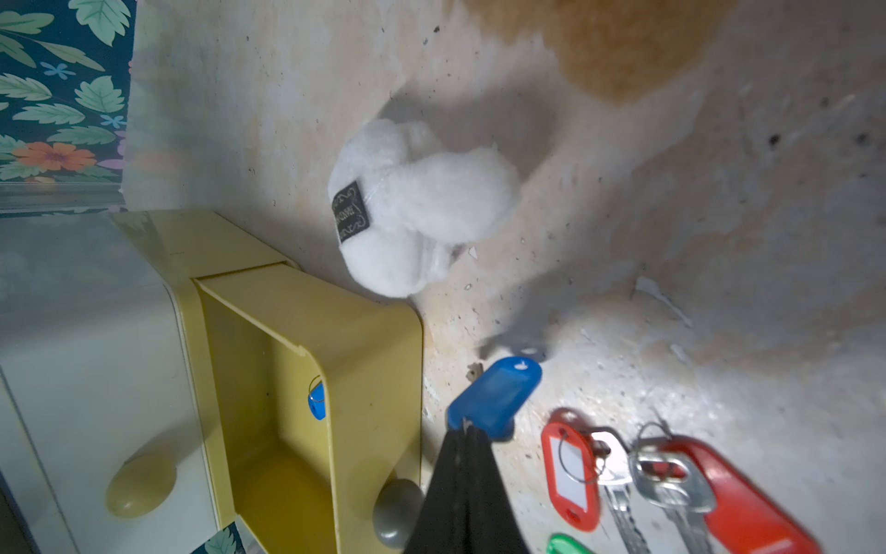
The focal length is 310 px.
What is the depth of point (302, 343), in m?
0.135
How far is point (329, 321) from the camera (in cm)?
15.6
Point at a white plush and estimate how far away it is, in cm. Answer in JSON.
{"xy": [441, 199], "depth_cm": 10.2}
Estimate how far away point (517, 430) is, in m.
0.148
